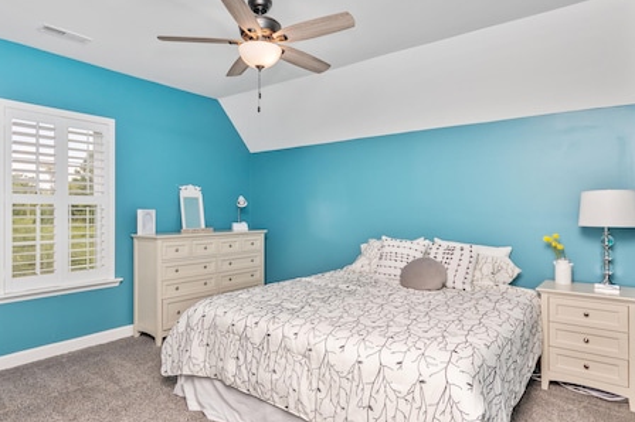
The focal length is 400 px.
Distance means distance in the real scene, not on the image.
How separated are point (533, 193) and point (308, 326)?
7.78 ft

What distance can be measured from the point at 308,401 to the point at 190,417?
0.92 metres

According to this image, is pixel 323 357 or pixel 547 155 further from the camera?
pixel 547 155

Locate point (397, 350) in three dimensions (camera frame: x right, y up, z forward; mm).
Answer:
(363, -641, 1837)

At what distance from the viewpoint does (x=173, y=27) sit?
2.88m

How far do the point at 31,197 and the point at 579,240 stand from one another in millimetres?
4439

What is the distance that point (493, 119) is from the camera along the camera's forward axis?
11.7 ft

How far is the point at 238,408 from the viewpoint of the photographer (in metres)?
2.33

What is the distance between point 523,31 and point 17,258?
4.22 meters

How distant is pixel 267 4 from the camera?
2.44 metres

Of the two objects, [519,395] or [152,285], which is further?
[152,285]

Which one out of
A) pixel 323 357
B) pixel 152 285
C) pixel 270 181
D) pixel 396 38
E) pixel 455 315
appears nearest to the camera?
pixel 323 357

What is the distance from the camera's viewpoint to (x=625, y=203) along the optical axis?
2790 mm

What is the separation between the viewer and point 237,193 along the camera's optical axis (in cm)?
516

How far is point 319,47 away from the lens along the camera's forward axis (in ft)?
10.7

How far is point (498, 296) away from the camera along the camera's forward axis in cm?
294

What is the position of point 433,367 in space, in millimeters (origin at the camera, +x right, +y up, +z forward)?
(487, -667, 1713)

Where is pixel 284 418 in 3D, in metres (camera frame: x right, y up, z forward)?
(-0.19, -1.14, 2.15)

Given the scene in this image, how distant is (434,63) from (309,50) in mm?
1025

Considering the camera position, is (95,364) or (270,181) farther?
(270,181)

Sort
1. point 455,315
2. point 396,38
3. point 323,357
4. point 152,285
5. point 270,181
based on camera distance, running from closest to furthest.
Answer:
point 323,357
point 455,315
point 396,38
point 152,285
point 270,181

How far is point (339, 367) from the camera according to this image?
1915 mm

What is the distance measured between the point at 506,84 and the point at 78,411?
3877 millimetres
